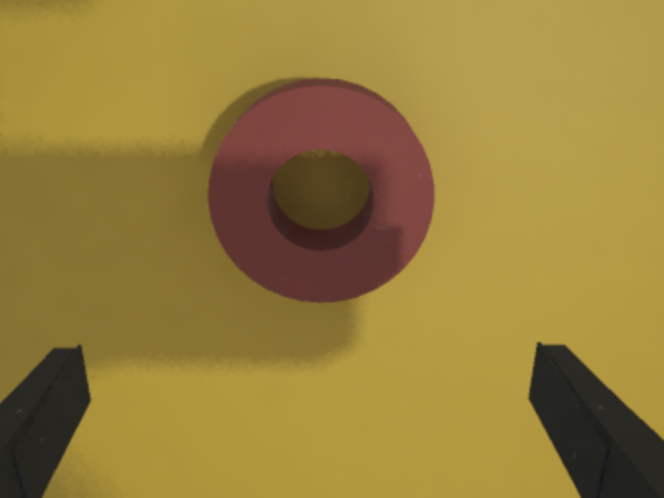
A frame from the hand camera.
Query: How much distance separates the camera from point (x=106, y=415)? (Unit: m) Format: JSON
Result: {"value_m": 0.237}
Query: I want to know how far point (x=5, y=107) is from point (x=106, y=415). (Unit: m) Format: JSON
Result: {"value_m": 0.120}
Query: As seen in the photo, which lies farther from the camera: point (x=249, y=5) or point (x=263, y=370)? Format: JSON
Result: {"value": "point (x=263, y=370)"}
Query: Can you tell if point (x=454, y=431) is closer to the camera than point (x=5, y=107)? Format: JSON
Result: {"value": false}
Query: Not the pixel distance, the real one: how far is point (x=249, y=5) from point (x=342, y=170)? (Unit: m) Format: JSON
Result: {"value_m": 0.058}
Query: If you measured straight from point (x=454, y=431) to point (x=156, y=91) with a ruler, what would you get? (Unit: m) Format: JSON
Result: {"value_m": 0.165}
